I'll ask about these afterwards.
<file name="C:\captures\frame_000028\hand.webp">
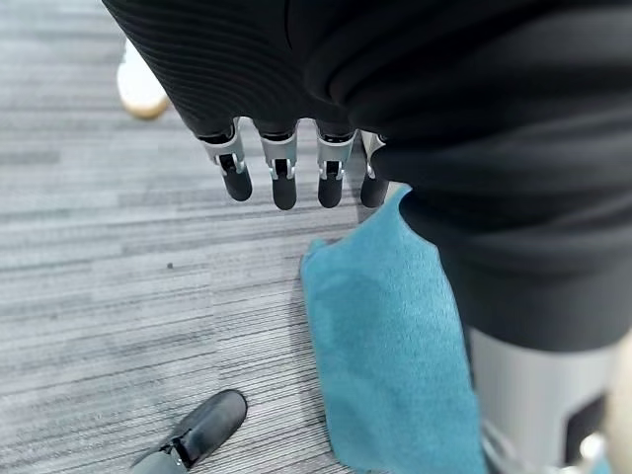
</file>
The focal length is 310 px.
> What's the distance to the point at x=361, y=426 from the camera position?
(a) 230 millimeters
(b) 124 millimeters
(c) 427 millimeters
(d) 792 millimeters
c
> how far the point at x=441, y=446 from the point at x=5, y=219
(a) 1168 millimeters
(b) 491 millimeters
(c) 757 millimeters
c
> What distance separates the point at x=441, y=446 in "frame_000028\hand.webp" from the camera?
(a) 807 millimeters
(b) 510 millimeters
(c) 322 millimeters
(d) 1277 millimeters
c
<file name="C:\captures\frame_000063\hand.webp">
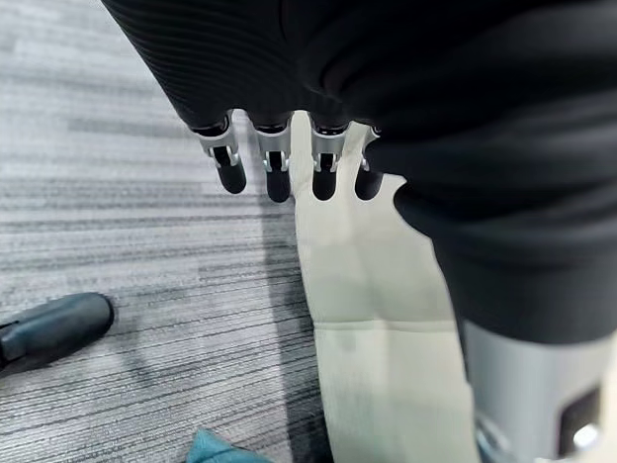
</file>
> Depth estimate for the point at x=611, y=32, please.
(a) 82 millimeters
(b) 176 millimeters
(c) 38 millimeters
c
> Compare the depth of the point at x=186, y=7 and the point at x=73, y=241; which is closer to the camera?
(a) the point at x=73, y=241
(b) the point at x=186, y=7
b
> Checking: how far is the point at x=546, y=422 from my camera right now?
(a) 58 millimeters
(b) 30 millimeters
a
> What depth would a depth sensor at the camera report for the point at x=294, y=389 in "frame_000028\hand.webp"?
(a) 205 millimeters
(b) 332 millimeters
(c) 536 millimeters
c
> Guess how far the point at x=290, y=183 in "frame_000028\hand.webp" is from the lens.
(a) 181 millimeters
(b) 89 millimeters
a
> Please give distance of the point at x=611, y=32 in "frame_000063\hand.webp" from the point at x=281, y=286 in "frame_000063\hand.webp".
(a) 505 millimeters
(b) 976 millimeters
a
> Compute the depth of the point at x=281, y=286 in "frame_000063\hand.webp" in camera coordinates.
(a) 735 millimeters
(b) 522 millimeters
b
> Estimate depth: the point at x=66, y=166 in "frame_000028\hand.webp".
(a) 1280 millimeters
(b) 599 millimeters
b
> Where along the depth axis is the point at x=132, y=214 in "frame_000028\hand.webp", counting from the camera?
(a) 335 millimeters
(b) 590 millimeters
b
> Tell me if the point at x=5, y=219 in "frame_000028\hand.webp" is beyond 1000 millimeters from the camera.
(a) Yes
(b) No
b
